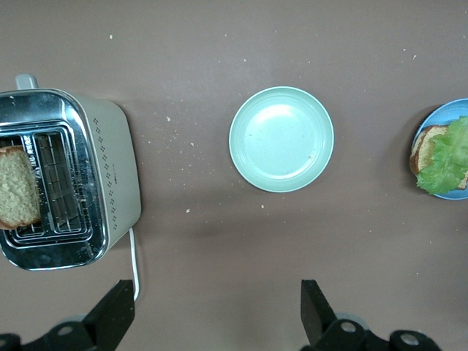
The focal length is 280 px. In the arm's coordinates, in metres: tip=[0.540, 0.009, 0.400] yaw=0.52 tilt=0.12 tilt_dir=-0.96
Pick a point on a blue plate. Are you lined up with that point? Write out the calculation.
Blue plate: at (281, 137)
Going straight down, the gripper lands at: (228, 168)
Error right in the picture ≈ 0.105 m
Error up in the picture ≈ 0.060 m
Picture right, in the arm's axes = (cos(yaw), sin(yaw)) = (cos(0.52), sin(0.52)) = (0.868, 0.497)
Picture up, in the arm's axes = (-sin(yaw), cos(yaw)) = (-0.497, 0.868)
Move = error right × picture right + error up × picture up = 0.105 × (0.868, 0.497) + 0.060 × (-0.497, 0.868) = (0.061, 0.104) m
Goal = tip + move = (0.540, 0.009) + (0.061, 0.104) = (0.601, 0.113) m
Distance to move = √(0.061² + 0.104²) = 0.121 m
Lined up (within 0.02 m)? 0.121 ≥ 0.02, so no
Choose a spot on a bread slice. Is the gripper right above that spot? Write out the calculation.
Bread slice: at (20, 208)
Going straight down, the gripper lands at: (228, 168)
Error right in the picture ≈ -0.273 m
Error up in the picture ≈ -0.014 m
Picture right, in the arm's axes = (cos(yaw), sin(yaw)) = (cos(0.52), sin(0.52)) = (0.868, 0.497)
Picture up, in the arm's axes = (-sin(yaw), cos(yaw)) = (-0.497, 0.868)
Move = error right × picture right + error up × picture up = -0.273 × (0.868, 0.497) + (-0.014) × (-0.497, 0.868) = (-0.230, -0.148) m
Goal = tip + move = (0.540, 0.009) + (-0.230, -0.148) = (0.310, -0.139) m
Distance to move = √((-0.230)² + (-0.148)²) = 0.274 m
Lined up (within 0.02 m)? 0.274 ≥ 0.02, so no
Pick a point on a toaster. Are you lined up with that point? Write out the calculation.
Toaster: at (74, 137)
Going straight down, the gripper lands at: (228, 168)
Error right in the picture ≈ -0.196 m
Error up in the picture ≈ 0.076 m
Picture right, in the arm's axes = (cos(yaw), sin(yaw)) = (cos(0.52), sin(0.52)) = (0.868, 0.497)
Picture up, in the arm's axes = (-sin(yaw), cos(yaw)) = (-0.497, 0.868)
Move = error right × picture right + error up × picture up = -0.196 × (0.868, 0.497) + 0.076 × (-0.497, 0.868) = (-0.208, -0.031) m
Goal = tip + move = (0.540, 0.009) + (-0.208, -0.031) = (0.332, -0.022) m
Distance to move = √((-0.208)² + (-0.031)²) = 0.210 m
Lined up (within 0.02 m)? 0.210 ≥ 0.02, so no
